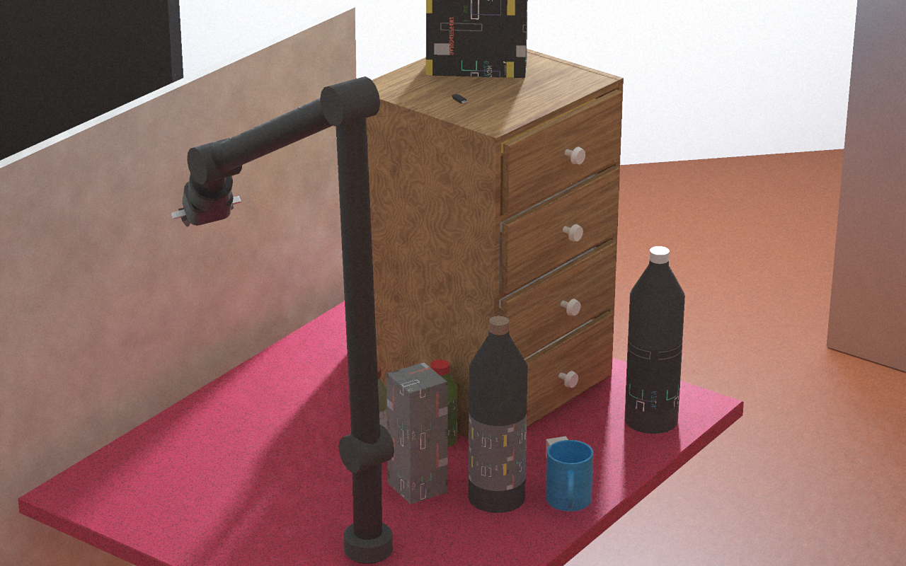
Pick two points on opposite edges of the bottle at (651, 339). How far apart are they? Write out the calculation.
Actual size: about 8.6 cm
Opposite edges: (628, 338), (681, 341)
Size in the image = sqrt((681 - 628)^2 + (341 - 338)^2) = 53 px
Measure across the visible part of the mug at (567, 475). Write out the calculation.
Actual size: about 6.9 cm
Opposite edges: (546, 475), (591, 476)
Size in the image = sqrt((591 - 546)^2 + (476 - 475)^2) = 45 px
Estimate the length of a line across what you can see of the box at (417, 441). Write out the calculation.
Actual size: about 21.5 cm
Opposite edges: (417, 364), (417, 501)
Size in the image = 501 - 364 = 137 px
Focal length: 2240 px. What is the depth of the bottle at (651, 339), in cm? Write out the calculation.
Depth = focal length * actual size / size in the image = 2240 * 8.6 / 53 = 363.5 cm
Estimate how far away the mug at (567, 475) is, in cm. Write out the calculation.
Depth = focal length * actual size / size in the image = 2240 * 6.9 / 45 = 343.5 cm
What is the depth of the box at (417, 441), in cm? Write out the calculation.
Depth = focal length * actual size / size in the image = 2240 * 21.5 / 137 = 351.5 cm
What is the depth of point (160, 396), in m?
3.784
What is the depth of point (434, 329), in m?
3.593
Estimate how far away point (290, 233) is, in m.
3.964
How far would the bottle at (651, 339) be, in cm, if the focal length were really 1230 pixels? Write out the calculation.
Depth = focal length * actual size / size in the image = 1230 * 8.6 / 53 = 199.6 cm
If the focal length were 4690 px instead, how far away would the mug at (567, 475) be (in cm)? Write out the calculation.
Depth = focal length * actual size / size in the image = 4690 * 6.9 / 45 = 719.1 cm
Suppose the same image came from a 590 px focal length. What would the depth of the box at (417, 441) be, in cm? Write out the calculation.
Depth = focal length * actual size / size in the image = 590 * 21.5 / 137 = 92.6 cm
